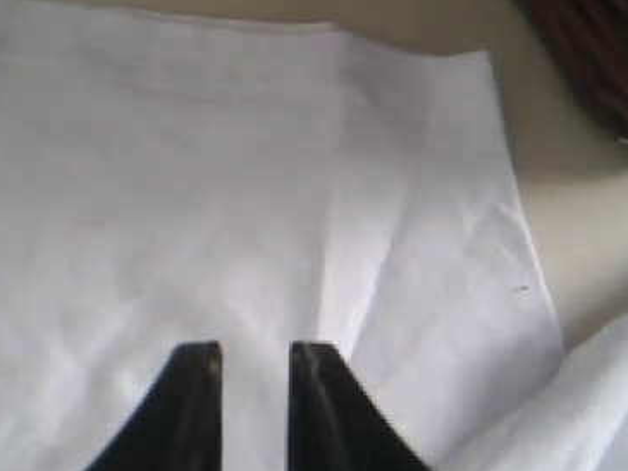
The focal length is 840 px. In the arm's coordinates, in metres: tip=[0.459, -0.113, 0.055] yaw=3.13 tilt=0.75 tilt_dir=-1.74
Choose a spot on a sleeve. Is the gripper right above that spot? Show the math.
Sleeve: at (155, 184)
Going straight down, the gripper lands at: (211, 447)
Error right in the picture ≈ -0.015 m
Error up in the picture ≈ 0.064 m
Picture right, in the arm's axes = (cos(yaw), sin(yaw)) = (cos(3.13), sin(3.13)) = (-1.000, 0.012)
Picture up, in the arm's axes = (-sin(yaw), cos(yaw)) = (-0.012, -1.000)
Move = error right × picture right + error up × picture up = -0.015 × (-1.000, 0.012) + 0.064 × (-0.012, -1.000) = (0.014, -0.064) m
Target = tip + move = (0.459, -0.113) + (0.014, -0.064) = (0.473, -0.177) m
Distance to move = √(0.014² + (-0.064)²) = 0.066 m
Lined up (within 0.02 m)? 0.066 ≥ 0.02, so no
